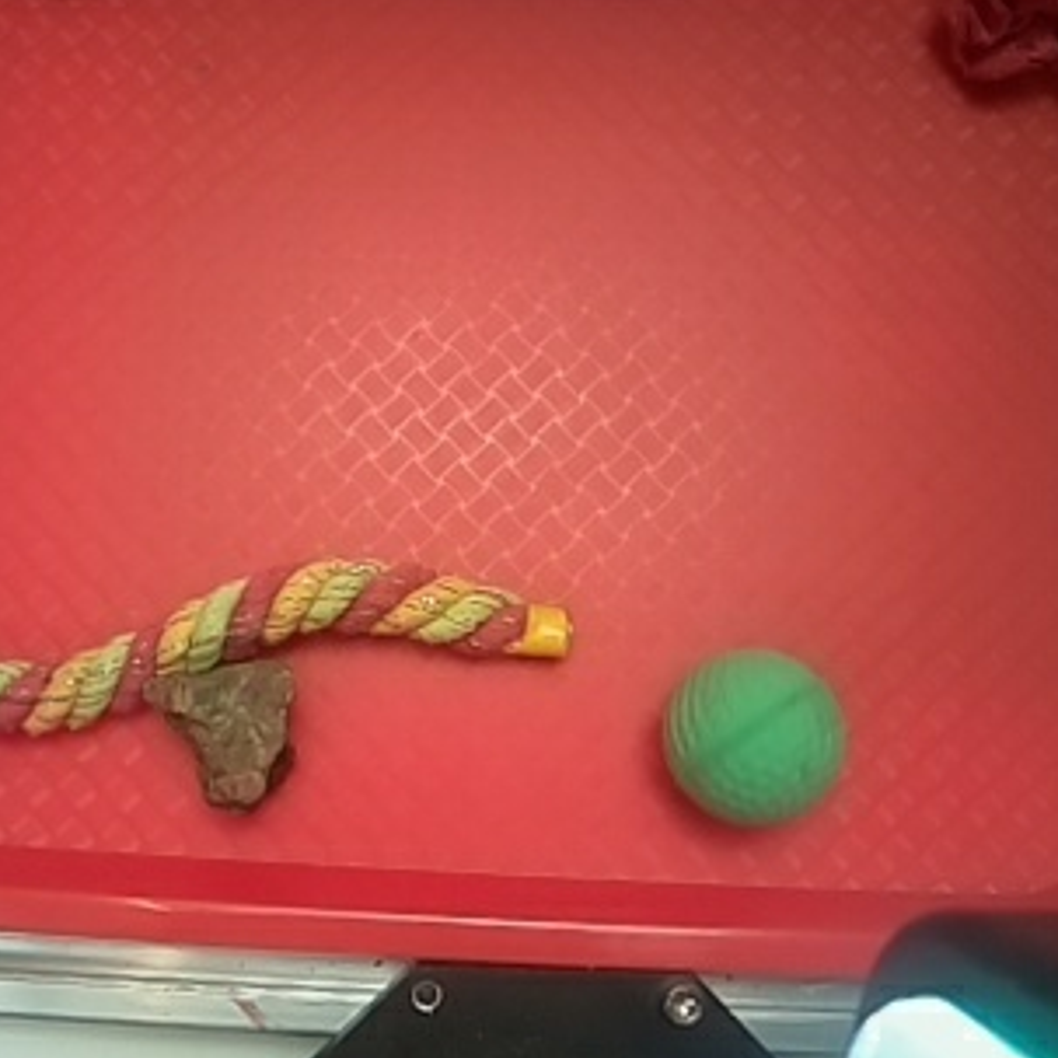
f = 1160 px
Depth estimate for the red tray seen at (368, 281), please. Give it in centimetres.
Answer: Approximately 30.1 centimetres
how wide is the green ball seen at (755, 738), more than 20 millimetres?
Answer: Yes
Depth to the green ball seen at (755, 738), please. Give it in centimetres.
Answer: Approximately 25.9 centimetres
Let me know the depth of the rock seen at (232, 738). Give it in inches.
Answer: Approximately 10.5 inches
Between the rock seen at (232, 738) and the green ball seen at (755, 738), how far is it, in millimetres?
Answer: Approximately 119 millimetres
